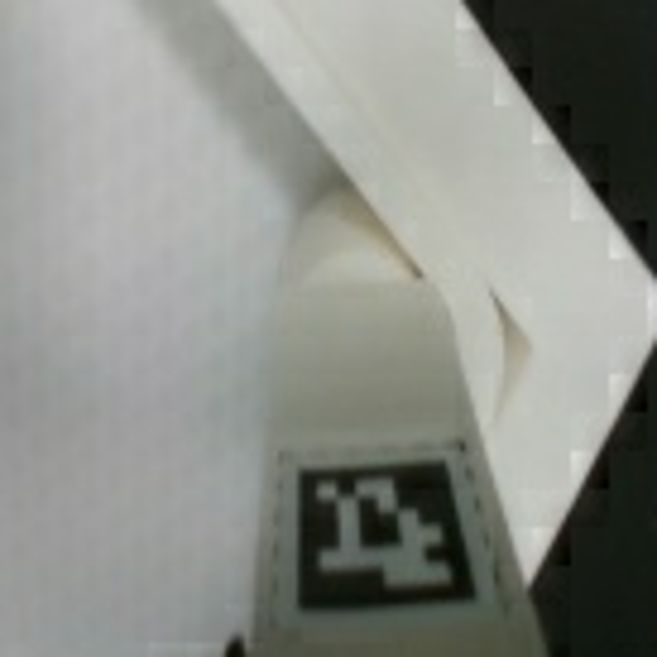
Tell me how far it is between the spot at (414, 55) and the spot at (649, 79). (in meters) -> around 0.064 m
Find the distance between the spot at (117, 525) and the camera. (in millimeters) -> around 185 mm
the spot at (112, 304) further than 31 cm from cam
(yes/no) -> no
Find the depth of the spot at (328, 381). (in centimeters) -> around 10.8 cm
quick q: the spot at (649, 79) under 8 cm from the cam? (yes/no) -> no
